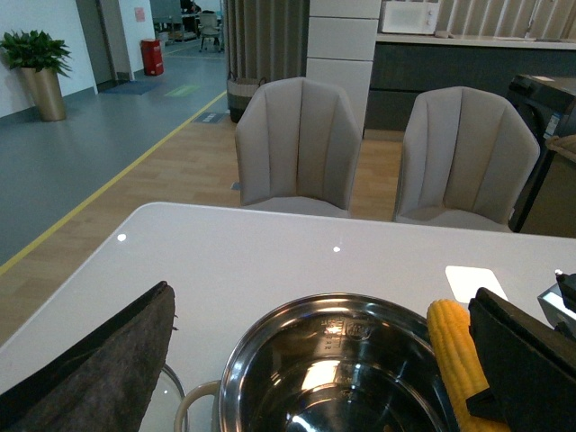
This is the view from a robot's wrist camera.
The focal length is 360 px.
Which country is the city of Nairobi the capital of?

Nairobi is the capital of Kenya.

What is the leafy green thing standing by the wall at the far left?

A potted plant

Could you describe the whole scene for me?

A white table in an indoor space holds a large metal pot, with dark gripper parts reaching in from both sides and a yellow object by the right one. Two padded chairs stand behind the table on a wood-look floor. Farther back are cabinets, a counter and a grey-blue walkway edged with a yellow line.

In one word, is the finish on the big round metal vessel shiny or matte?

Shiny

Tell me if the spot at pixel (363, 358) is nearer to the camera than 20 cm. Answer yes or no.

no

